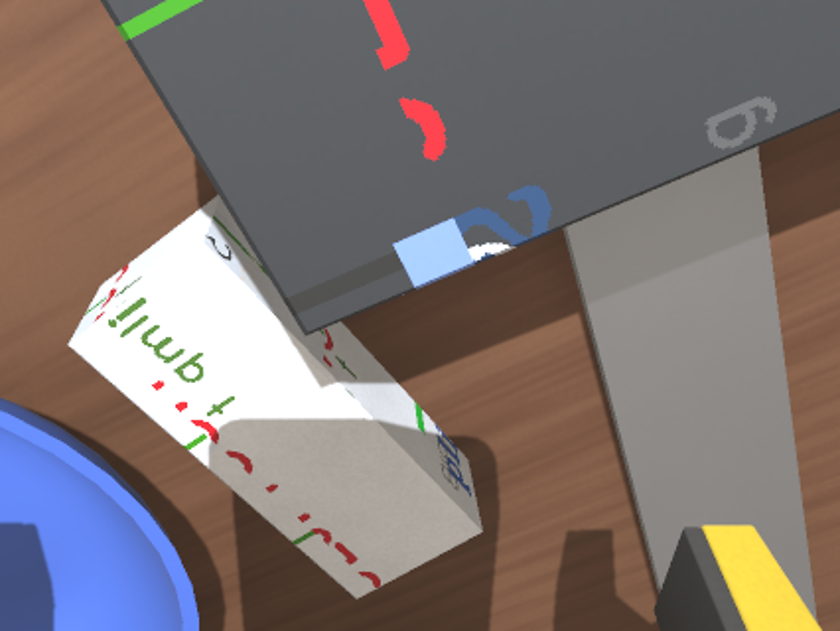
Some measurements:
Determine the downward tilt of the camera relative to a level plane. 58°
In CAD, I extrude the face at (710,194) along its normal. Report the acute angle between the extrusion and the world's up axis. 0°
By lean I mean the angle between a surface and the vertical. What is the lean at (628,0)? 90°
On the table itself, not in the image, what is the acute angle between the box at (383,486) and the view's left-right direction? 55°
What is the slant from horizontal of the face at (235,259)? 89°
